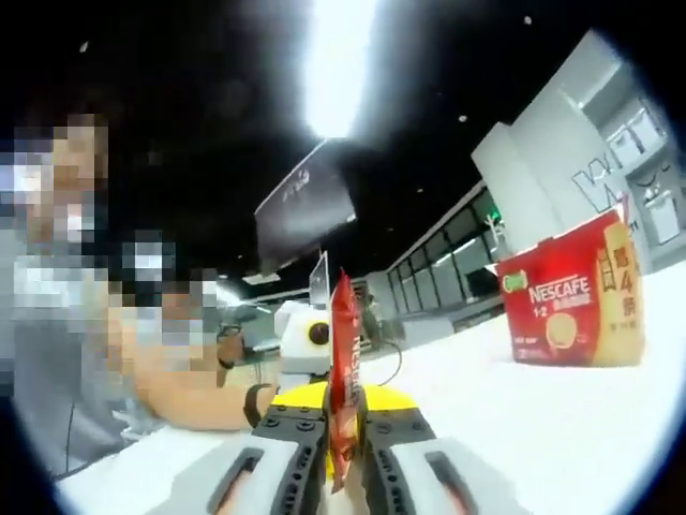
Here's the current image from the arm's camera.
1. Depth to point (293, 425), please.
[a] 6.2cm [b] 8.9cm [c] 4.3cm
[a]
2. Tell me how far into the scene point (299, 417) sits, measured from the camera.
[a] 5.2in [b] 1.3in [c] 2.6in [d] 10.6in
[c]
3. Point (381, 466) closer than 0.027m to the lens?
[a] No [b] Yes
[a]
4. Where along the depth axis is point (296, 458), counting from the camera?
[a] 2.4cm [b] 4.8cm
[b]
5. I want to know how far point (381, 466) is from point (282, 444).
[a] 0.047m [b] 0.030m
[b]
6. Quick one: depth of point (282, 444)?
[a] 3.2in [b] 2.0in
[b]
